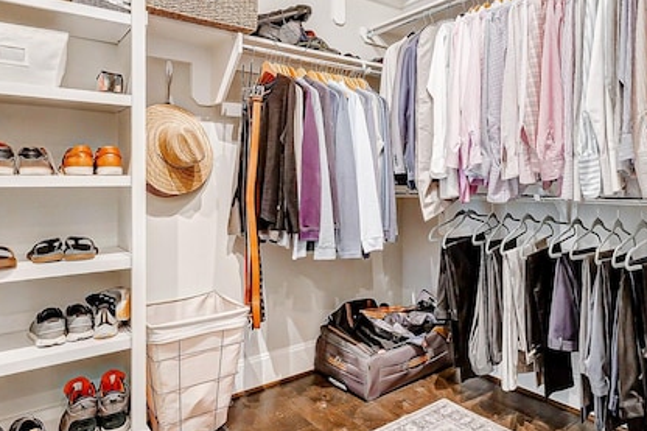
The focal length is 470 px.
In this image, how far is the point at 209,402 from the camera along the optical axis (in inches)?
78.3

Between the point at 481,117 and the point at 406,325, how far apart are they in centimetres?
125

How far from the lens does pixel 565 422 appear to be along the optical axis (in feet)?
6.54

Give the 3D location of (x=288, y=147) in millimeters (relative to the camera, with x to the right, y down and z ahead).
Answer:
(-142, -294, 2004)

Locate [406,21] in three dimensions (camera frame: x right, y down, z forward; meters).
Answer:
(0.45, -1.04, 2.42)

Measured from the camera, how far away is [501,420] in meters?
2.03

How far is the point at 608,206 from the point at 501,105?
2.23 feet

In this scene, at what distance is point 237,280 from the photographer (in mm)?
2404

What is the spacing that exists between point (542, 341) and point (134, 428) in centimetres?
157

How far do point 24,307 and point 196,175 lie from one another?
798mm

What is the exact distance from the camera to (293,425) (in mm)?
2095

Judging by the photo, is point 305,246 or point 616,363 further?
point 305,246

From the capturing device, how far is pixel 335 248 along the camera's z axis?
6.81 feet

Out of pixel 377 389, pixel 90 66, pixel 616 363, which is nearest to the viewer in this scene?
pixel 616 363

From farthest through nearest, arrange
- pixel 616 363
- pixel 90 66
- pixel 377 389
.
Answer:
pixel 377 389
pixel 90 66
pixel 616 363

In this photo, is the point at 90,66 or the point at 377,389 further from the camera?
the point at 377,389

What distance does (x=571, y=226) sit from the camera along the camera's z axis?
1946 mm

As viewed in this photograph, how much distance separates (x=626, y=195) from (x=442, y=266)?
0.82 metres

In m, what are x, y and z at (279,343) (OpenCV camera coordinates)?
(-0.22, 0.66, 2.56)

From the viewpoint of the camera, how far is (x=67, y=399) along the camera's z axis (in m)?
1.86

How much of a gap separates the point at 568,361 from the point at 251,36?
198 cm

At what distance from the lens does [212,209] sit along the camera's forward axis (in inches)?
90.6

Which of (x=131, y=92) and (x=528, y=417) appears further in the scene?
(x=528, y=417)
